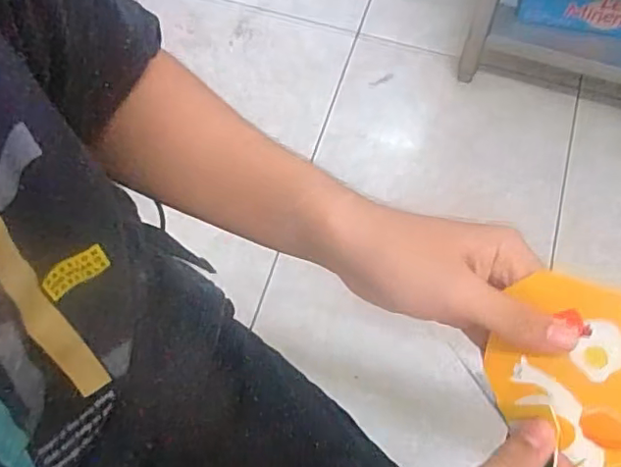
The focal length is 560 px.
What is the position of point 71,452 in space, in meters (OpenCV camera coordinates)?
(-0.138, 0.128, 0.338)

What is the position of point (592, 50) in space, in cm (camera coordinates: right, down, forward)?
(69.1, -44.8, 131.9)

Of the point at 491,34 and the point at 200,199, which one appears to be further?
the point at 491,34

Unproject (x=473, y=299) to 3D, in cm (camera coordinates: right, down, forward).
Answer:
(8.1, 3.3, 26.8)

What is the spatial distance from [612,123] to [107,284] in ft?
4.412

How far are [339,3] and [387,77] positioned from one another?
27.0 cm

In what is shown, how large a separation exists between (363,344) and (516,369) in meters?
0.925

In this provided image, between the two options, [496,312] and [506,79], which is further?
[506,79]

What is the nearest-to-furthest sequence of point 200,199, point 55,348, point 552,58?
point 55,348 < point 200,199 < point 552,58

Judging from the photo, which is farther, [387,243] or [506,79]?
[506,79]

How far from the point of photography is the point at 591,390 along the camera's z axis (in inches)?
10.35

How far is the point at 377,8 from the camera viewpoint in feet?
5.182

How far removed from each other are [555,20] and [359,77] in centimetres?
52.3

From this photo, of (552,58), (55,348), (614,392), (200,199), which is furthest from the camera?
(552,58)

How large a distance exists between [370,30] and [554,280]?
4.687ft

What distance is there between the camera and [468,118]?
1.496m

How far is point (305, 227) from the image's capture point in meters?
0.310

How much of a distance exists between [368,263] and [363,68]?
135.2cm

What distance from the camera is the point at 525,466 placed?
0.859ft

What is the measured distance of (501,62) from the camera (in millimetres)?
1434

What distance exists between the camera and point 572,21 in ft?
4.297

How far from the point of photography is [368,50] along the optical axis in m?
1.562

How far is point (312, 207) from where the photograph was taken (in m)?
0.305
